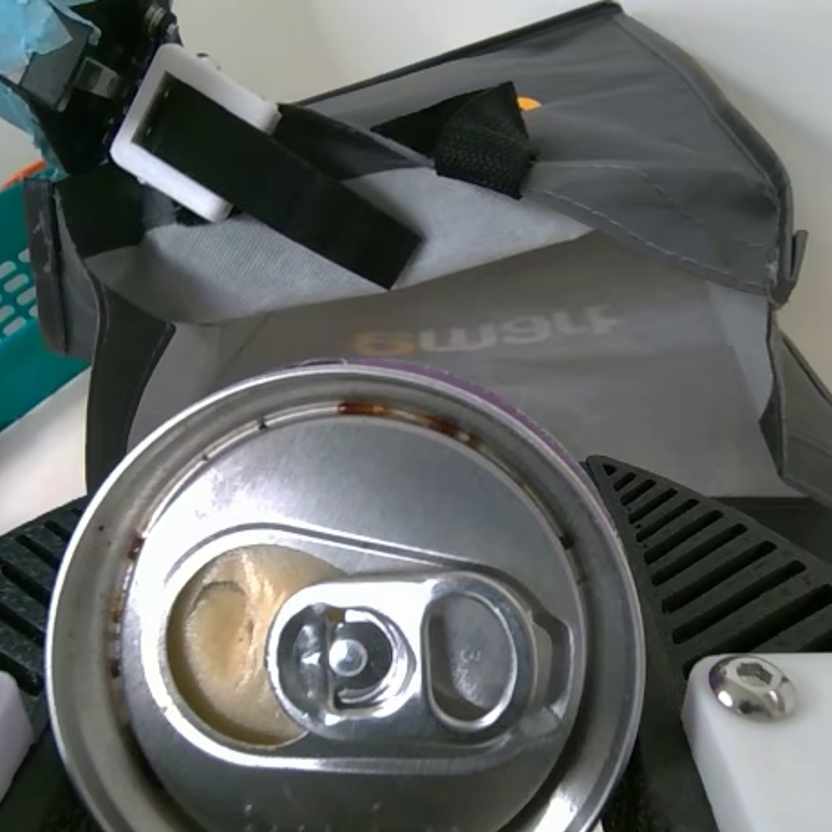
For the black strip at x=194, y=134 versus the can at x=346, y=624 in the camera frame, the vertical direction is up.
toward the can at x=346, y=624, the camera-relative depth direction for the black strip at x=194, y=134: closer
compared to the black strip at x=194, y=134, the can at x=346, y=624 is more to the right in this shot.
